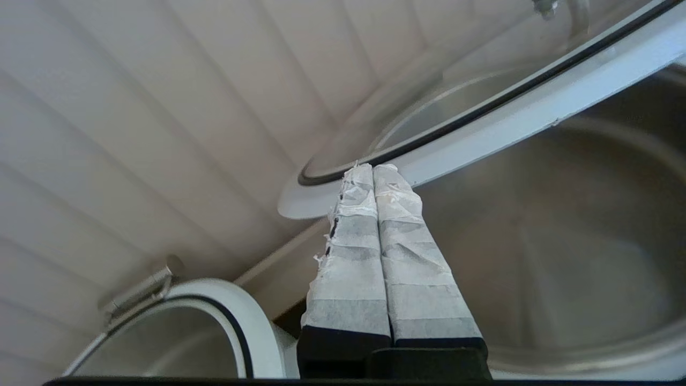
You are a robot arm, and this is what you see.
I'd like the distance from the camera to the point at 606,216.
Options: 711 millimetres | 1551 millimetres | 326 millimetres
326 millimetres
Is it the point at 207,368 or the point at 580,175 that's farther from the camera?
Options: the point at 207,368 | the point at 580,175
the point at 207,368
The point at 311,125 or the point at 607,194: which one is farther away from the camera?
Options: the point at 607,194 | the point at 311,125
the point at 311,125
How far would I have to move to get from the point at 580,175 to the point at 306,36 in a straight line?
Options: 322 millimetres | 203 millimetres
322 millimetres
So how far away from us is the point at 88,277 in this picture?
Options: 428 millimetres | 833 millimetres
428 millimetres
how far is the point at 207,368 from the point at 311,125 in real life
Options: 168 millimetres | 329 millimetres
329 millimetres
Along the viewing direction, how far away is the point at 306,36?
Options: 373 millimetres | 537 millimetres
373 millimetres
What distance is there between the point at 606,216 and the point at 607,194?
25 millimetres
